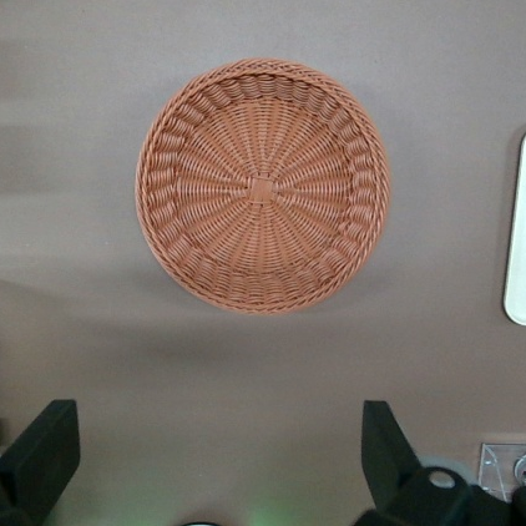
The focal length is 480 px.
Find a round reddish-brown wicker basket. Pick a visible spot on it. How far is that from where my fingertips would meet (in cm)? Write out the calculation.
Where the fingertips would meet: pixel (224, 408), depth ≈ 16.3 cm
Round reddish-brown wicker basket: pixel (263, 181), depth ≈ 60.1 cm
Forward = object depth − fingertip depth = 60.1 − 16.3 = 43.8 cm
Right of the fingertips ≈ 1.6 cm
Down from the fingertips ≈ -14.2 cm
Straight-line distance = √(forward² + right² + down²) = √(43.8² + 1.6² + (-14.2)²) = 46.1 cm
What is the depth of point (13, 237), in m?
0.624
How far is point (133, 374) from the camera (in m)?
0.661
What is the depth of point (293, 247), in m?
0.616
